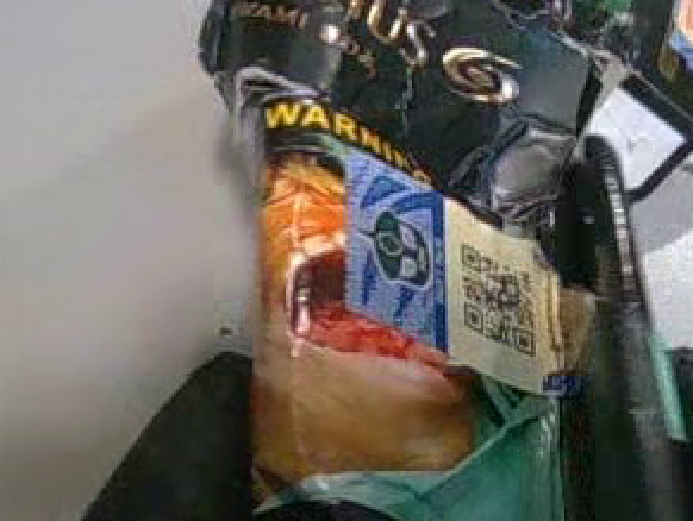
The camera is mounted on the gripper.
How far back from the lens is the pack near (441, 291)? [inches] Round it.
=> 4 inches, roughly.
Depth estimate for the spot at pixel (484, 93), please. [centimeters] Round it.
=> About 11 centimeters.
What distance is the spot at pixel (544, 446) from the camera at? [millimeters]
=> Somewhere near 87 millimeters.
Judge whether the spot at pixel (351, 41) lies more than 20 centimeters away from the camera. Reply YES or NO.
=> NO.
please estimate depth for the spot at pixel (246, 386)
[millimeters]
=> The depth is 90 millimeters.
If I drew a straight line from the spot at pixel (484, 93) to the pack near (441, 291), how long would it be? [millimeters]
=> I get 26 millimeters.
